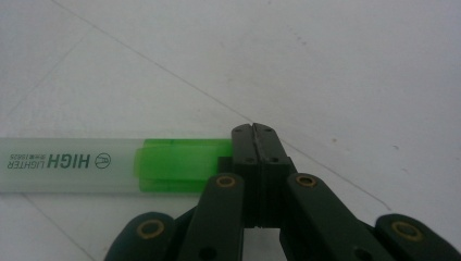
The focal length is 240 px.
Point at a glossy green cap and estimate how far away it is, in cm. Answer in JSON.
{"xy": [175, 162], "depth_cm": 8.8}
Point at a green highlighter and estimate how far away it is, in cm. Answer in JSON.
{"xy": [47, 165], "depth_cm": 10.6}
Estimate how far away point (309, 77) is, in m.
0.126
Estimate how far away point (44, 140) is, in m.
0.101
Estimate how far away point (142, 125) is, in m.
0.123
